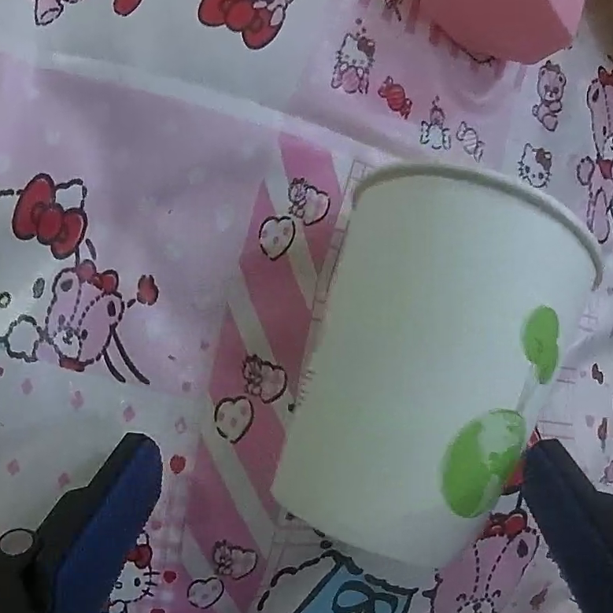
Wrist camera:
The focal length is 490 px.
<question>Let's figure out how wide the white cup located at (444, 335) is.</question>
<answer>5.2 cm.</answer>
